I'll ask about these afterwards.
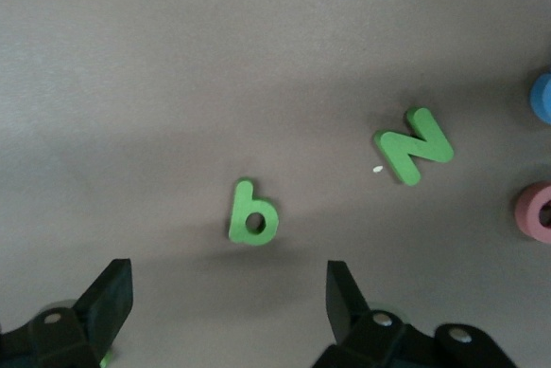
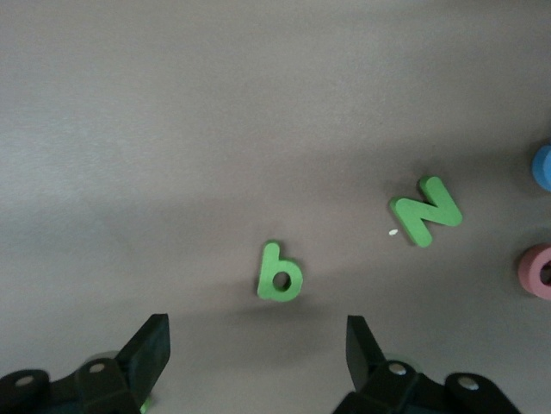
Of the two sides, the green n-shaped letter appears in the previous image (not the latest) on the right.
